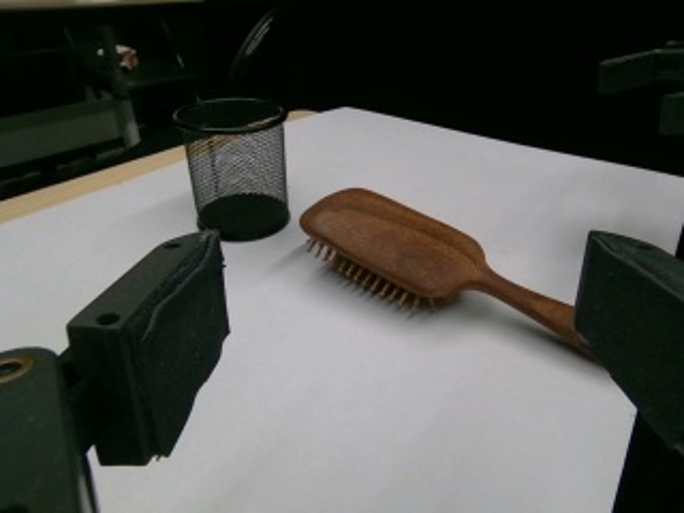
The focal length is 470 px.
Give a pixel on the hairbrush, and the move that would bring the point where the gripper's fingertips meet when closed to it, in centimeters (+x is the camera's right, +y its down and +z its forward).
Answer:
[400,251], offset (2.3, -0.6, 20.3)

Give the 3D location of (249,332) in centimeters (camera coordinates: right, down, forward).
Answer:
(-6.0, 5.0, 30.9)

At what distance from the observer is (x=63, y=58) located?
1923 mm

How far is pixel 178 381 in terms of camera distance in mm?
82

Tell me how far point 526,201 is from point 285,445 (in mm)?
357

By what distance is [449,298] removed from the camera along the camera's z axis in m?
0.338

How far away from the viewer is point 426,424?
0.807 feet

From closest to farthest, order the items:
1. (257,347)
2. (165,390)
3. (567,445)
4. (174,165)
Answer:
1. (165,390)
2. (567,445)
3. (257,347)
4. (174,165)

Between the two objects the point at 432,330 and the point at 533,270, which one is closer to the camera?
the point at 432,330

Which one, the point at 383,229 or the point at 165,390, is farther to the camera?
the point at 383,229

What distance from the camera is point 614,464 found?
0.223 m

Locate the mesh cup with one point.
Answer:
(236, 167)

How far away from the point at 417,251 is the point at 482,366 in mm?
86

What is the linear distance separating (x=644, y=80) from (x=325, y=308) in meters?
0.298

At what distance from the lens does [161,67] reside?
216.9 cm

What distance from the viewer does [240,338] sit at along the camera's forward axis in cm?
30.4

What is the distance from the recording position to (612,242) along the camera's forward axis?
0.297 feet

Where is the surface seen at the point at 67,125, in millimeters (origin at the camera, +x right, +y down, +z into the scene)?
(-953, -458, 1670)

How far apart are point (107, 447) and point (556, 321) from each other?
10.67 inches
